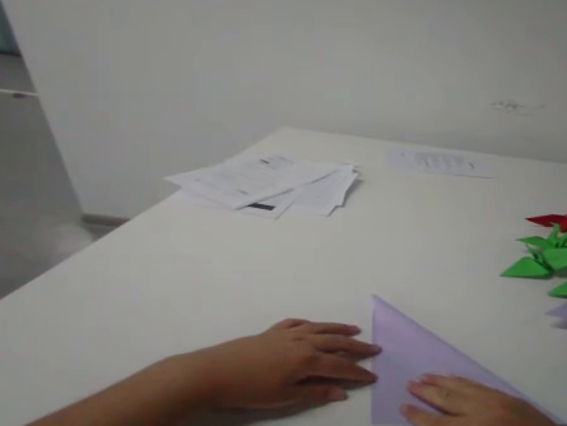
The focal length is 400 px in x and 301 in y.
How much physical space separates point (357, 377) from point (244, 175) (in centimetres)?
57.7

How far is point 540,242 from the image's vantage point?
1.884ft

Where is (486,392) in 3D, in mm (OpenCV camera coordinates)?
(183, 217, 337)

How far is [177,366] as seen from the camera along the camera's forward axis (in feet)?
1.162

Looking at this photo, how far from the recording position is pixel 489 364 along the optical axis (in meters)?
0.396

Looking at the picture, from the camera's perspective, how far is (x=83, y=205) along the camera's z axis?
171.7 centimetres

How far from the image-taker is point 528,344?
1.397ft

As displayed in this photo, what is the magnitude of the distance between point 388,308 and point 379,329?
1.52 inches

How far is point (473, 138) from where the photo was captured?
1.100 m

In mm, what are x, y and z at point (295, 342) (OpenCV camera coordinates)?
(16, 163, 399)

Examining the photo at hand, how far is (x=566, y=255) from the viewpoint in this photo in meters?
0.523

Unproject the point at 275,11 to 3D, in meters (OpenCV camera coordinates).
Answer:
(-0.012, -0.758, 1.167)

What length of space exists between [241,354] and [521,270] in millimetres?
420

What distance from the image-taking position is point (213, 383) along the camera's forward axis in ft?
1.144

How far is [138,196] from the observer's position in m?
1.637
